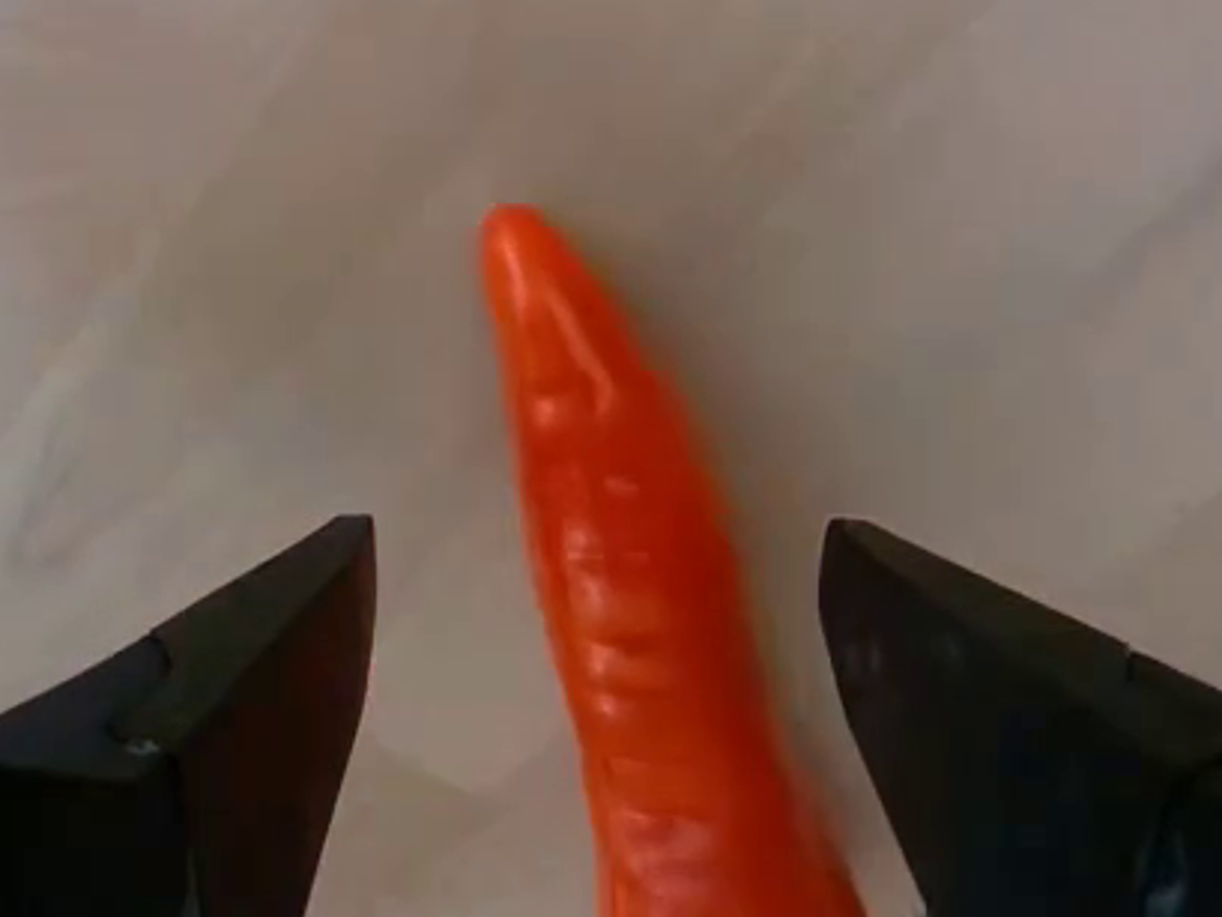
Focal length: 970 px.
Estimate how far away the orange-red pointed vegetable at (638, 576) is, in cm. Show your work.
True size ≈ 2.4 cm
Endpoints: (544, 610), (730, 545)
Size in pixels = √((730 - 544)² + (610 - 545)²) = 197 px
Distance = focal length × true size / size in pixels = 970 × 2.4 / 197 = 11.8 cm
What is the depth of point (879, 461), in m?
0.137
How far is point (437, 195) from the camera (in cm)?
11.4
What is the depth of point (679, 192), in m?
0.116
